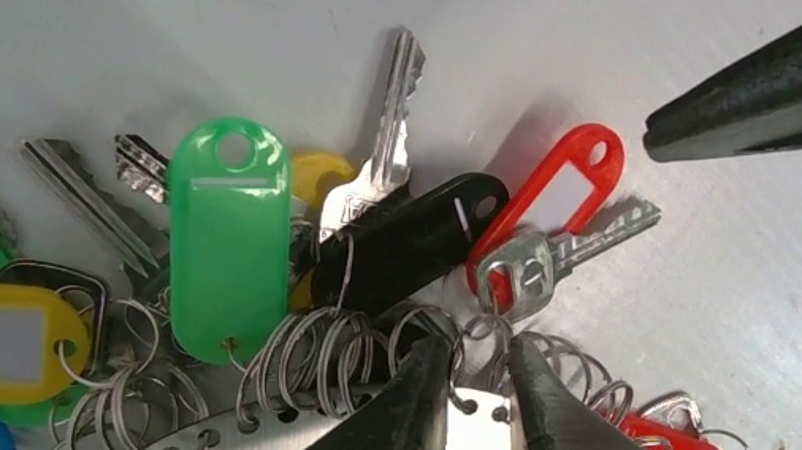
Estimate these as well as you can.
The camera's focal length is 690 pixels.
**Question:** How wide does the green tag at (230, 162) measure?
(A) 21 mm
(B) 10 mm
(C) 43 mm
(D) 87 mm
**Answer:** (A) 21 mm

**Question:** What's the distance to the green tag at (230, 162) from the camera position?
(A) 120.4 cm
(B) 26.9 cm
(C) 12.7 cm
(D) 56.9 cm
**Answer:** (C) 12.7 cm

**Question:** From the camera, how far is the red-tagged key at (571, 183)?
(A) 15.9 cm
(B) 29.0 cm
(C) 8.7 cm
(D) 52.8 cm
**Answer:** (A) 15.9 cm

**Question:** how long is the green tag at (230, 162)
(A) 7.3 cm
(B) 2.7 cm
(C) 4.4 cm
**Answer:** (C) 4.4 cm

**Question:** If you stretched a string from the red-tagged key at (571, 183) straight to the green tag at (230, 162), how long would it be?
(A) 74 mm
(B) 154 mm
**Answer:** (A) 74 mm

